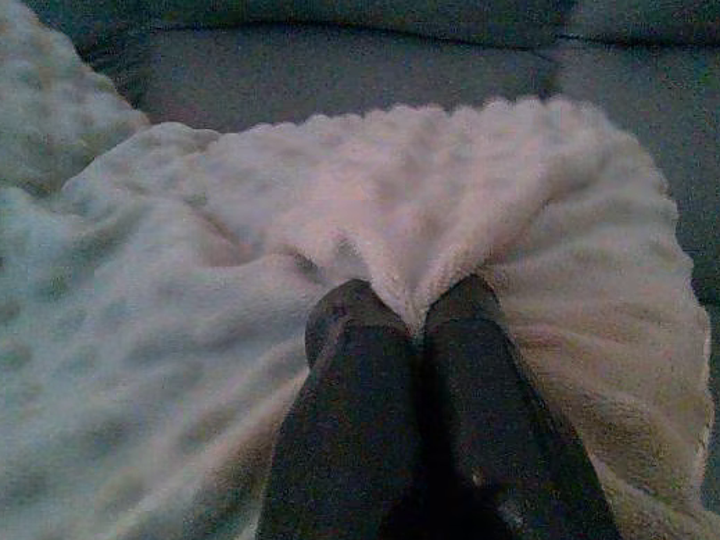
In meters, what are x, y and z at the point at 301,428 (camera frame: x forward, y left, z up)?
(0.065, 0.007, -0.018)

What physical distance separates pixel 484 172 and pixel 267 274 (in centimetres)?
6.4

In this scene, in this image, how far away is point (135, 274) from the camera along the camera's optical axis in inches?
5.04

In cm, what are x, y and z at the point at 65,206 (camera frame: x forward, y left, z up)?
(16.0, 8.4, 1.8)

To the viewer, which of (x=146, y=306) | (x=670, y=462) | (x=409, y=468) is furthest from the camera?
(x=146, y=306)

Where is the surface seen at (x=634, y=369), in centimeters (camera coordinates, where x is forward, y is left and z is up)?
(10.1, -4.9, -1.8)

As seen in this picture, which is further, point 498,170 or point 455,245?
point 498,170

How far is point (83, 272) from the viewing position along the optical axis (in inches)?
5.29

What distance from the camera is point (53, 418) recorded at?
0.104 metres

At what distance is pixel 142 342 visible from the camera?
114 mm

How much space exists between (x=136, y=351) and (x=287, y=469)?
64mm

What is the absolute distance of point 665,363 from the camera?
0.106 m

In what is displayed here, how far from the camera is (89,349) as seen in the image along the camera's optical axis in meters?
0.118

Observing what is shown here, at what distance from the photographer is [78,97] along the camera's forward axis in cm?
21.8

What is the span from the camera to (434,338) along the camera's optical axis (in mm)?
77

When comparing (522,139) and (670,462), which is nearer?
(670,462)

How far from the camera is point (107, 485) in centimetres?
9.2

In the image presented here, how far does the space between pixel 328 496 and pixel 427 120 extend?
5.99 inches

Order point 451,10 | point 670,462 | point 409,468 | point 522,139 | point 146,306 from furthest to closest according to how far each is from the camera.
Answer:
point 451,10, point 522,139, point 146,306, point 670,462, point 409,468

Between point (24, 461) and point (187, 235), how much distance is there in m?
0.058

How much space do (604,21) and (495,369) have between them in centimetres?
63.0

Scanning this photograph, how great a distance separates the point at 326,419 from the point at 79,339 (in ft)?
0.263

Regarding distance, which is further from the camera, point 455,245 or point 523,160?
point 523,160
